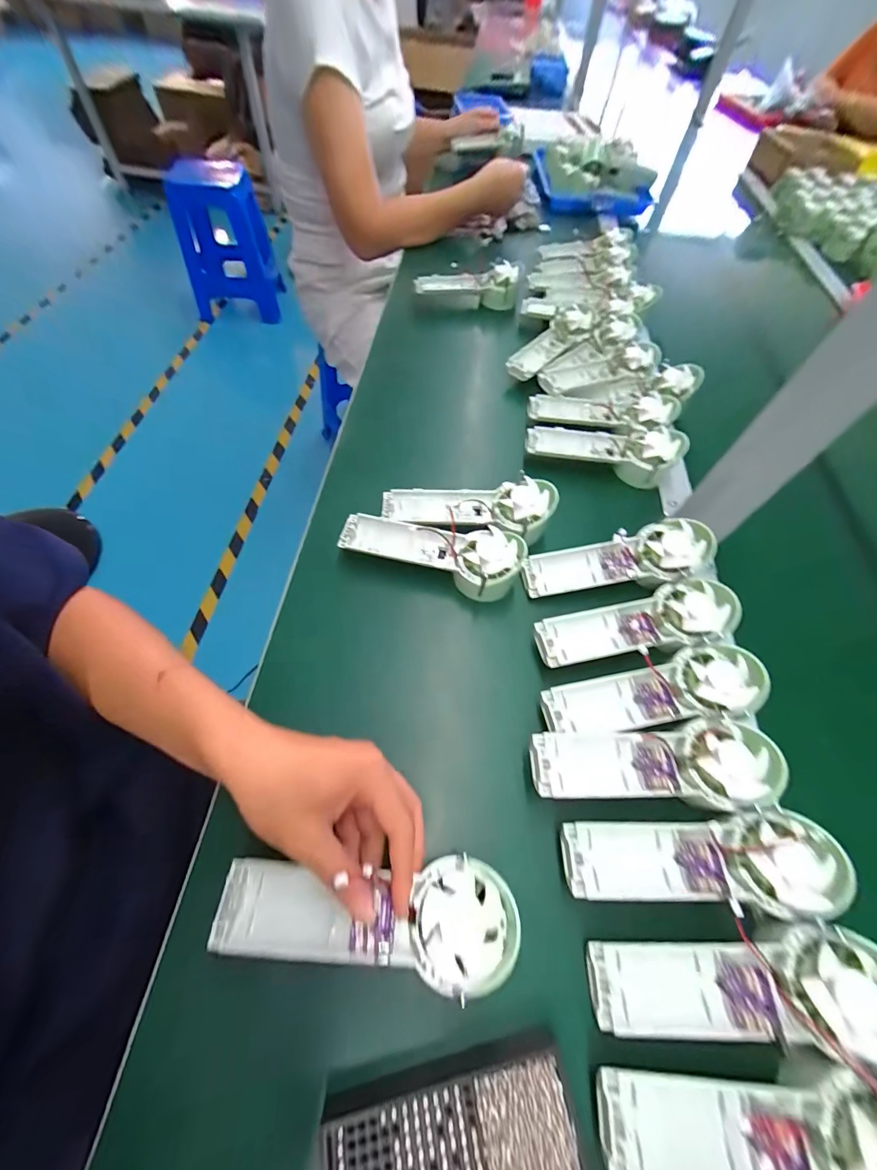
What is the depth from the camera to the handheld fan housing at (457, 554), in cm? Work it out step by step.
Opposite edges: (349, 516), (517, 581)
Actual size across the line of sight ≈ 17.5 cm
Apparent size = sqrt((517 - 349)^2 + (581 - 516)^2) = 180 px
Focal length ≈ 410 px
Distance = focal length * actual size / apparent size = 410 * 17.5 / 180 = 39.9 cm
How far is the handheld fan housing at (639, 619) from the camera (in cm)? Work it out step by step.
Opposite edges: (537, 650), (740, 602)
Actual size across the line of sight ≈ 18.6 cm
Apparent size = sqrt((740 - 537)^2 + (650 - 602)^2) = 209 px
Distance = focal length * actual size / apparent size = 410 * 18.6 / 209 = 36.5 cm
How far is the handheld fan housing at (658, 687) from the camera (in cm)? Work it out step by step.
Opposite edges: (540, 704), (769, 676)
Actual size across the line of sight ≈ 19.0 cm
Apparent size = sqrt((769 - 540)^2 + (704 - 676)^2) = 231 px
Distance = focal length * actual size / apparent size = 410 * 19.0 / 231 = 33.7 cm
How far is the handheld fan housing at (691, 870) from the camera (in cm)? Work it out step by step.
Opposite edges: (562, 867), (854, 867)
Actual size across the line of sight ≈ 19.7 cm
Apparent size = 854 - 562 = 292 px
Distance = focal length * actual size / apparent size = 410 * 19.7 / 292 = 27.7 cm
